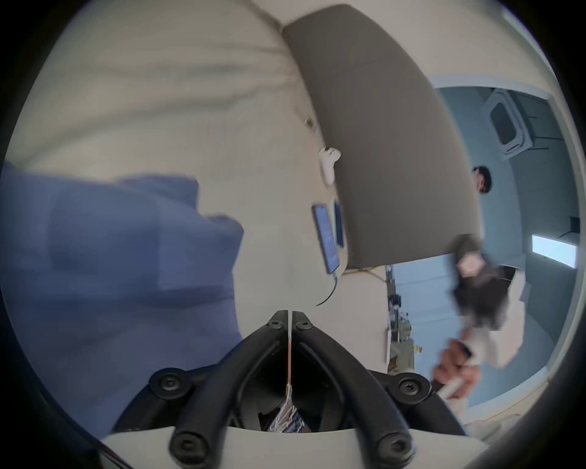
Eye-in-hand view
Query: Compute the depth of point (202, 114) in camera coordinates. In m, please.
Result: 0.150 m
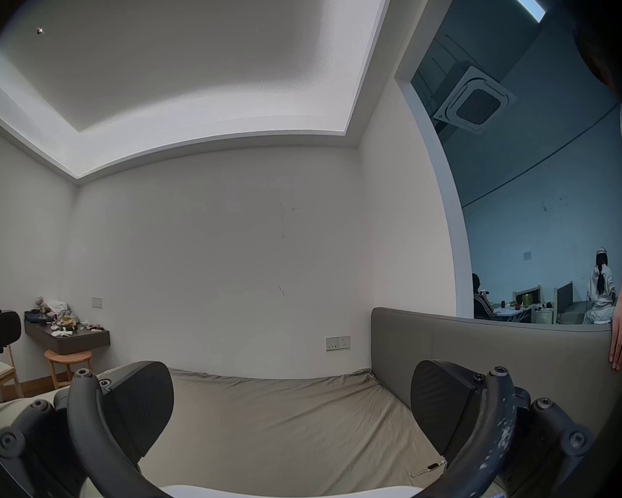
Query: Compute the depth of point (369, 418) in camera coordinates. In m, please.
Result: 0.767 m
